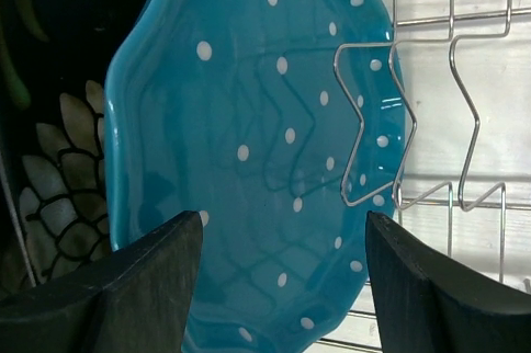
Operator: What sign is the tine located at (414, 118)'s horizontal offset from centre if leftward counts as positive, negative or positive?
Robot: Negative.
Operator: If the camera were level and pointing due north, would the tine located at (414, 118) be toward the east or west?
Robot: East.
